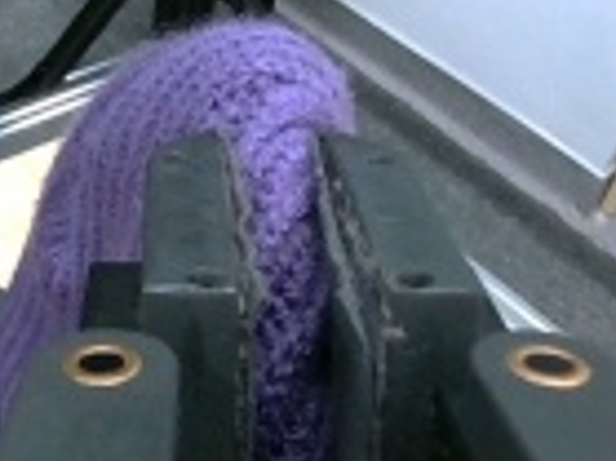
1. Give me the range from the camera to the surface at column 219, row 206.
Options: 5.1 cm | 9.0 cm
9.0 cm
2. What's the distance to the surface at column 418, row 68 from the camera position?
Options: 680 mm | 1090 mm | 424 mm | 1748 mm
1748 mm
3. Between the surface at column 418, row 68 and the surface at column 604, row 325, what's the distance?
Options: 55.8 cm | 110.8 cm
55.8 cm
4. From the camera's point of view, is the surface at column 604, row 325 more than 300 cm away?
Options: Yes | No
No
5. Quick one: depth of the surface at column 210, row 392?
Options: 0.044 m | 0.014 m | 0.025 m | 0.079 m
0.079 m
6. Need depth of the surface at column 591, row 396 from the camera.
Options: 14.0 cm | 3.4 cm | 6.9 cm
6.9 cm
